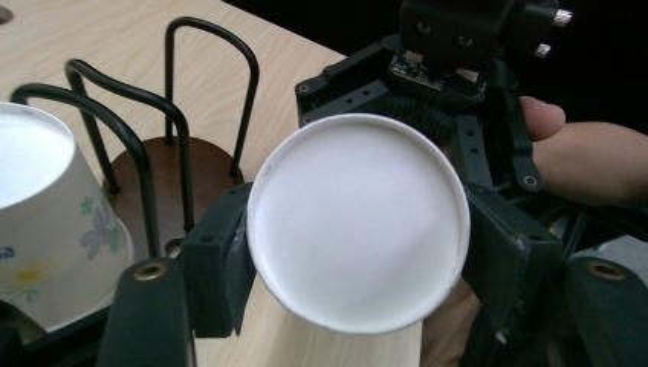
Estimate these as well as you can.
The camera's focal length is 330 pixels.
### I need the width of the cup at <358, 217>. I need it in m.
0.050

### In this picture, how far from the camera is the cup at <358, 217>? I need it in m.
0.078

